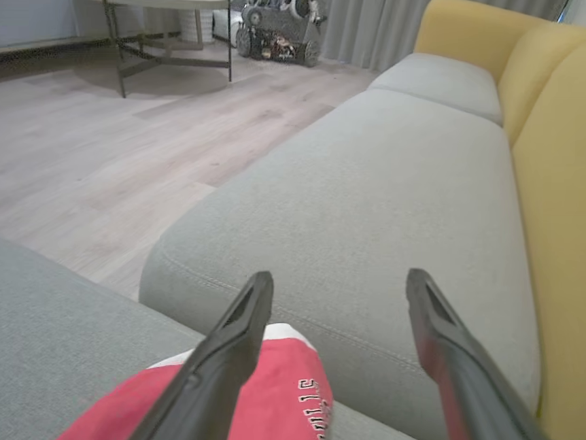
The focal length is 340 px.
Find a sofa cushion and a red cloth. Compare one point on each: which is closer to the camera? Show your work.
Sofa cushion: pixel (444, 85), depth ≈ 142.8 cm
Red cloth: pixel (281, 419), depth ≈ 23.5 cm
Comparison: 23.5 < 142.8
Closer to the camera: red cloth
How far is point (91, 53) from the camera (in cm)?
211.5
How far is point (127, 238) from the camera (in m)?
0.920
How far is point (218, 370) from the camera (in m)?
0.072
